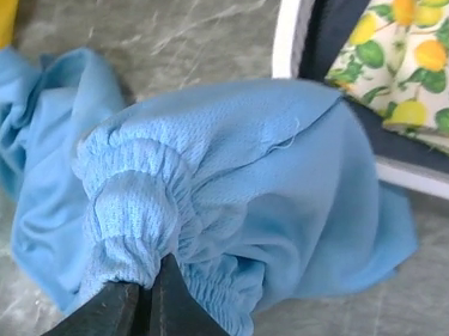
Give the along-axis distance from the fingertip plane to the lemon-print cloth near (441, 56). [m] Around 0.204 m forward.
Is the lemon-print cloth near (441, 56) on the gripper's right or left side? Looks like right.
